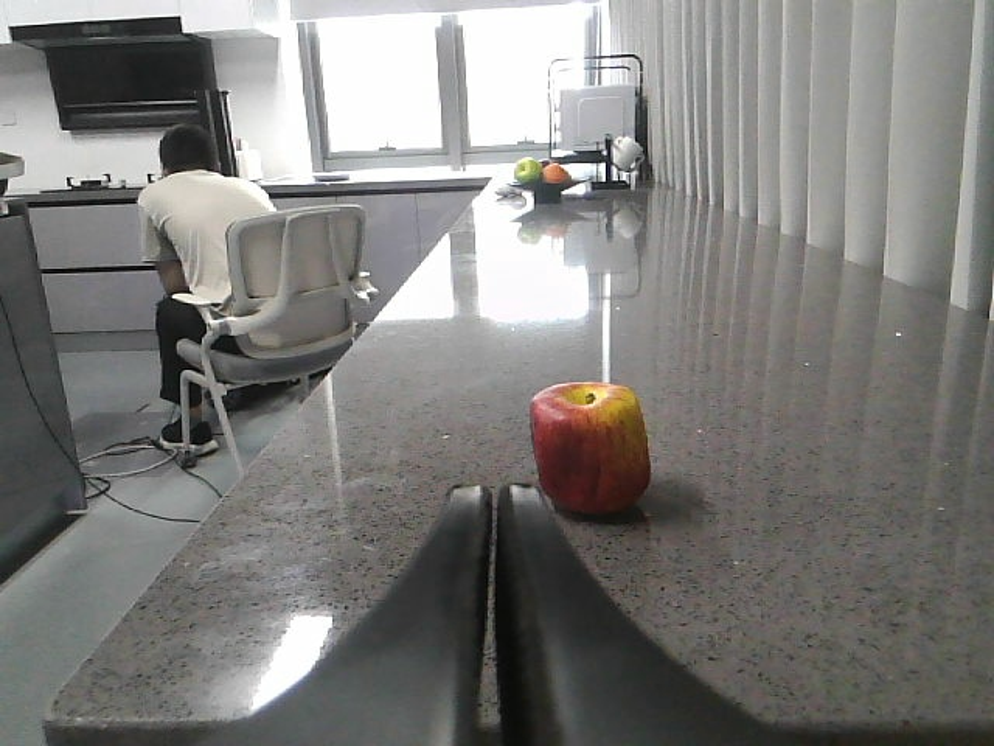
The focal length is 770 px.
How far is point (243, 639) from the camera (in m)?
0.34
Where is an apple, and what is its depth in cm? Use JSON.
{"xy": [592, 448], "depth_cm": 40.2}
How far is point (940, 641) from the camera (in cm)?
31.4
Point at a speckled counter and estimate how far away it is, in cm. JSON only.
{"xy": [808, 513], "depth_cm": 41.8}
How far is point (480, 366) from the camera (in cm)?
72.3
